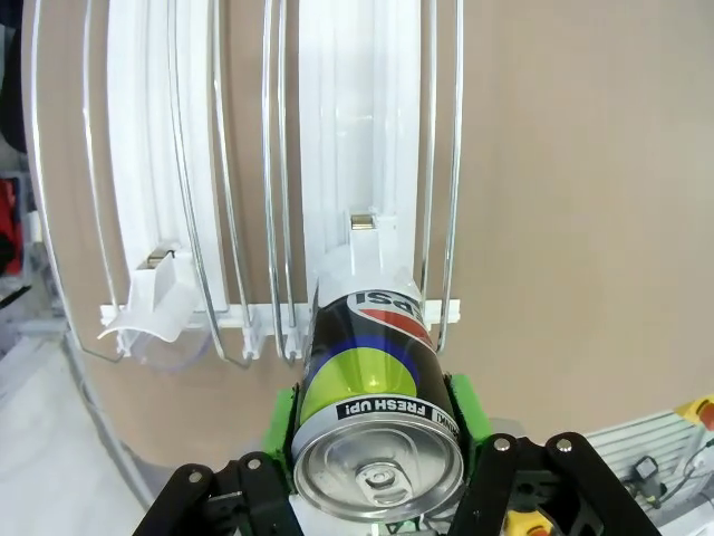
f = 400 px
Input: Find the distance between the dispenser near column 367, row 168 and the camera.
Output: 0.219 m
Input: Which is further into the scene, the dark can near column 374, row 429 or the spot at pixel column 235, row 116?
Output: the spot at pixel column 235, row 116
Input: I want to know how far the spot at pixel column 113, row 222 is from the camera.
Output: 0.228 m
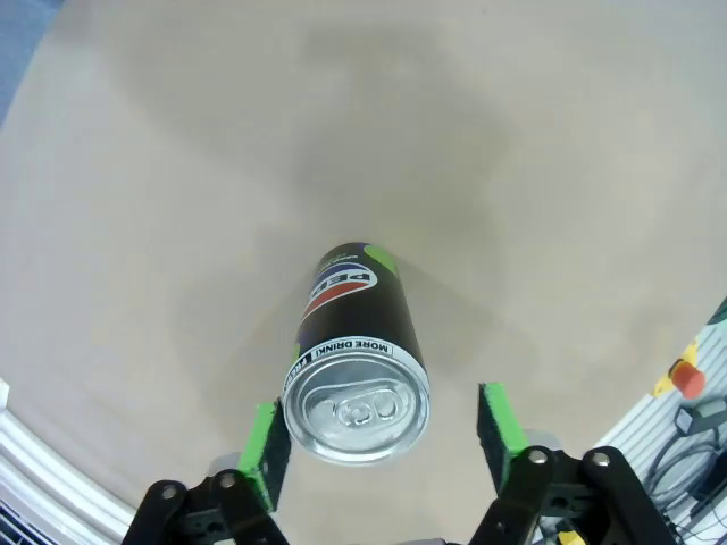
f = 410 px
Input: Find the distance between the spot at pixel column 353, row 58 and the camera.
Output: 0.225 m
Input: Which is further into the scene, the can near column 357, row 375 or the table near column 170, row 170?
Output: the table
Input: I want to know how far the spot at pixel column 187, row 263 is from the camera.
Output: 0.267 m
